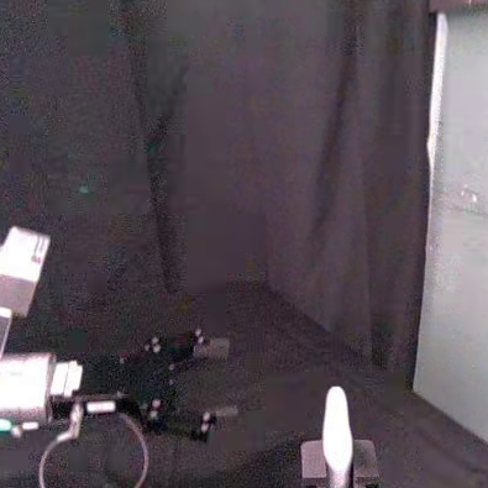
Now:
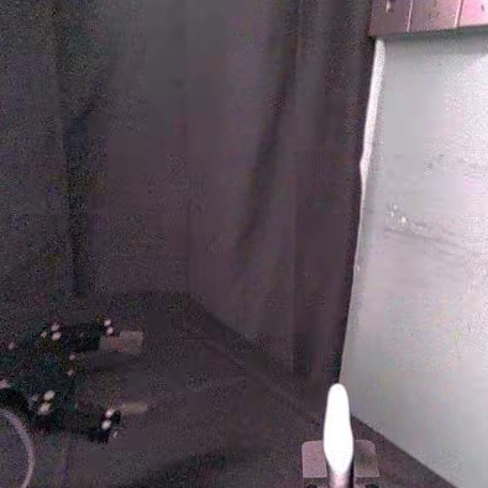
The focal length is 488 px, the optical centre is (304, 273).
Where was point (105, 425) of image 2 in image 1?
[204, 428]
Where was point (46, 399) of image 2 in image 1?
[154, 407]
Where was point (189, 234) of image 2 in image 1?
[264, 226]
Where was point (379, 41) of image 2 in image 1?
[441, 16]
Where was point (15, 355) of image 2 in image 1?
[126, 368]
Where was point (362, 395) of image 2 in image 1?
[438, 376]
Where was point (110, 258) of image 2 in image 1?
[194, 255]
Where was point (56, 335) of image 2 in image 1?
[156, 348]
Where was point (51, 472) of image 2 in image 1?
[162, 461]
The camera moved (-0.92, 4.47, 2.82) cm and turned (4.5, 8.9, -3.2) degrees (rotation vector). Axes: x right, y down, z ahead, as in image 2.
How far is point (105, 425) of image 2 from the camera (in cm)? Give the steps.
Same point in image 1: (204, 428)
Lens distortion: small
Without the rotation = (204, 428) rotated by (-4.5, -8.9, 3.2) degrees = (107, 472)
Disparity in y = 472 - 425 = 47 px
Pixels from centre = 472 - 273 = 199 px
Depth = (focal length * move down - pixels from centre * move ahead) / disparity = (488 * 4.47 - 199 * 2.82) / 47 = (2181.36 - 561.18) / 47 = 1620.18 / 47 = 34.5 cm
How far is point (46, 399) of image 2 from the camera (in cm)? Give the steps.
Same point in image 1: (154, 407)
Lens distortion: small
Without the rotation = (154, 407) rotated by (-4.5, -8.9, 3.2) degrees = (52, 448)
Disparity in y = 448 - 399 = 49 px
Pixels from centre = 448 - 273 = 175 px
Depth = (focal length * move down - pixels from centre * move ahead) / disparity = (488 * 4.47 - 175 * 2.82) / 49 = (2181.36 - 493.5) / 49 = 1687.86 / 49 = 34.4 cm
